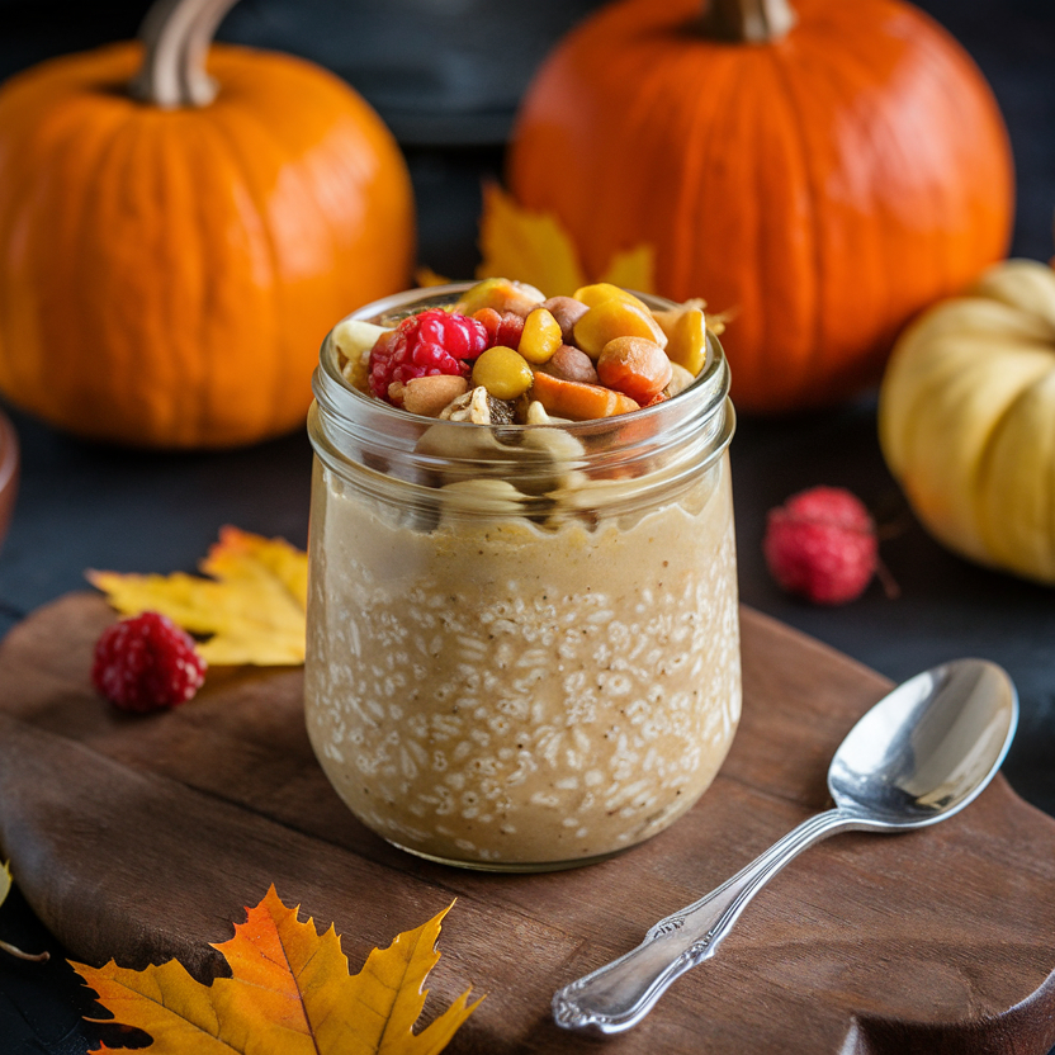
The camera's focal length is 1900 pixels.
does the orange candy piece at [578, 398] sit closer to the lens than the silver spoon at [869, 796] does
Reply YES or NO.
YES
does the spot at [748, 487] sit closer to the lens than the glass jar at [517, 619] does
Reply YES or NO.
NO
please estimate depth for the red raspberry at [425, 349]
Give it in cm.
Depth: 32.8 centimeters.
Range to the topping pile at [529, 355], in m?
Its depth is about 0.328 meters.
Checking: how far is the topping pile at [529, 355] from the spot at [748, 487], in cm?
Roughly 22.2 centimeters in a straight line.
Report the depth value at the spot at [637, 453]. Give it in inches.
I'd estimate 12.8 inches.
